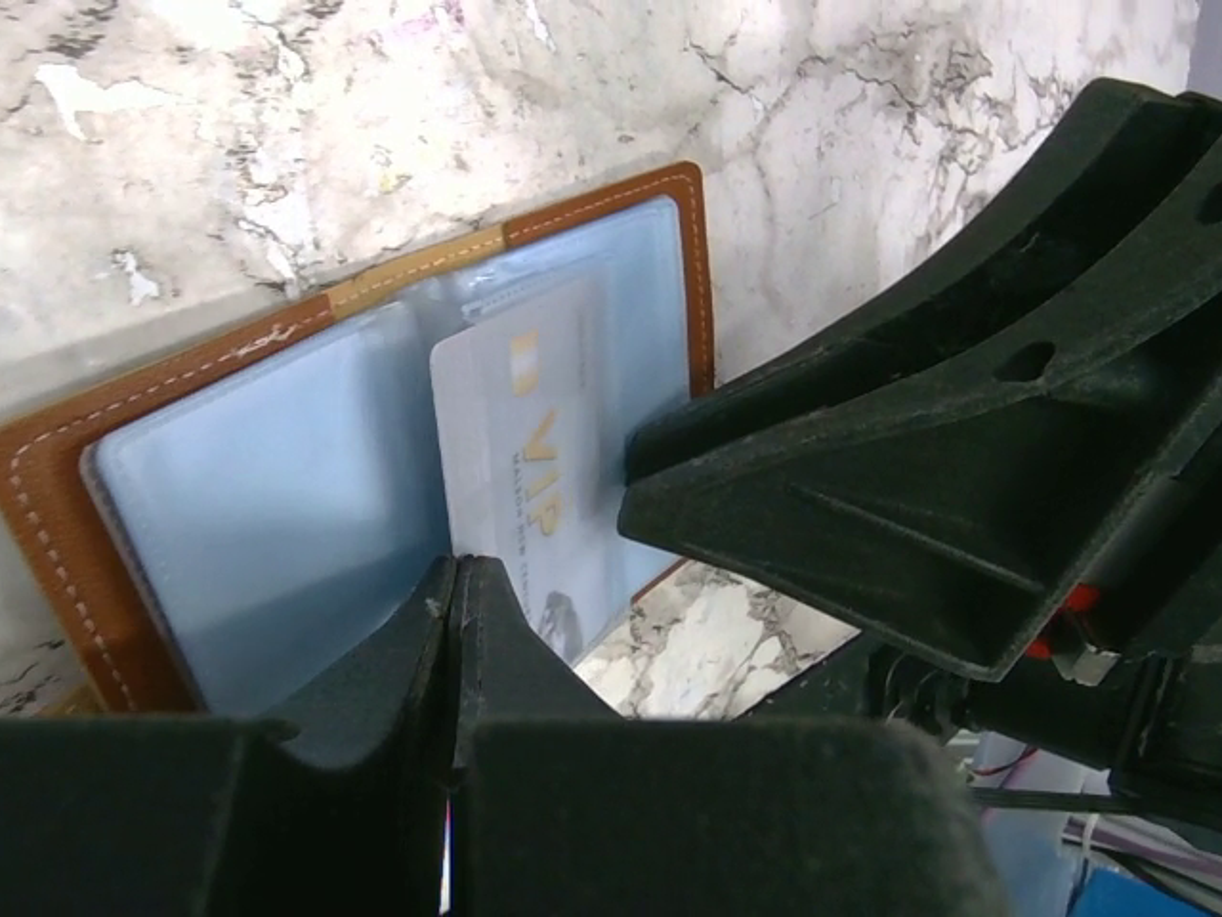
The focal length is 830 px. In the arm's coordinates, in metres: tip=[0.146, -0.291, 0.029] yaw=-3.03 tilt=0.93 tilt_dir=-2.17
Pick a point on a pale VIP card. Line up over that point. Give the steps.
Pale VIP card: at (512, 367)
Where the gripper would land: (392, 544)
Error right in the picture ≈ 0.018 m
Error up in the picture ≈ 0.034 m
Picture right, in the arm's axes = (cos(yaw), sin(yaw)) = (cos(-3.03), sin(-3.03)) = (-0.994, -0.111)
Picture up, in the arm's axes = (-sin(yaw), cos(yaw)) = (0.111, -0.994)
Move = error right * picture right + error up * picture up = 0.018 * (-0.994, -0.111) + 0.034 * (0.111, -0.994) = (-0.014, -0.036) m
Target = tip + move = (0.146, -0.291) + (-0.014, -0.036) = (0.132, -0.327) m
Distance to move = sqrt((-0.014)^2 + (-0.036)^2) = 0.039 m
Lined up before the move (within 0.02 m)? 0.039 >= 0.02, so no
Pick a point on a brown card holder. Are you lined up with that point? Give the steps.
Brown card holder: at (29, 453)
Where the gripper would land: (392, 544)
Error right in the picture ≈ -0.063 m
Error up in the picture ≈ 0.027 m
Picture right, in the arm's axes = (cos(yaw), sin(yaw)) = (cos(-3.03), sin(-3.03)) = (-0.994, -0.111)
Picture up, in the arm's axes = (-sin(yaw), cos(yaw)) = (0.111, -0.994)
Move = error right * picture right + error up * picture up = -0.063 * (-0.994, -0.111) + 0.027 * (0.111, -0.994) = (0.066, -0.020) m
Target = tip + move = (0.146, -0.291) + (0.066, -0.020) = (0.212, -0.311) m
Distance to move = sqrt(0.066^2 + (-0.020)^2) = 0.069 m
Lined up (within 0.02 m)? 0.069 >= 0.02, so no
